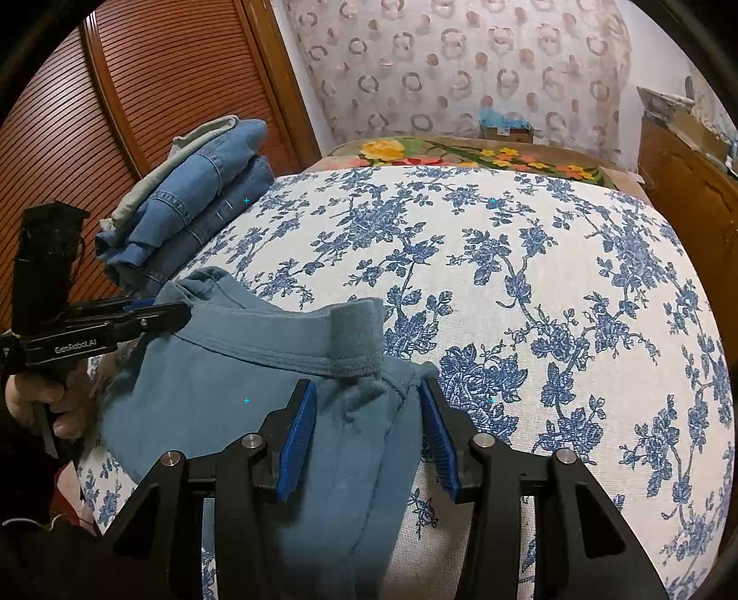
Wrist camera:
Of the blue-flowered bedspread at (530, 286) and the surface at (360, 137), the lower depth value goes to the blue-flowered bedspread at (530, 286).
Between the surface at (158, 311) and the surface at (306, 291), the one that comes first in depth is the surface at (158, 311).
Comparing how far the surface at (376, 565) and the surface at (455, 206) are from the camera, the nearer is the surface at (376, 565).
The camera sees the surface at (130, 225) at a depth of twenty-three centimetres.
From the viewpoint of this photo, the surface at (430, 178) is thirty centimetres away.
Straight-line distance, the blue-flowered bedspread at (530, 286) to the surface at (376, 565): nineteen centimetres.
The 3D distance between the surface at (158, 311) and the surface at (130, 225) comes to seventeen centimetres.
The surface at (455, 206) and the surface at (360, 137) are two hundred twenty-two centimetres apart.
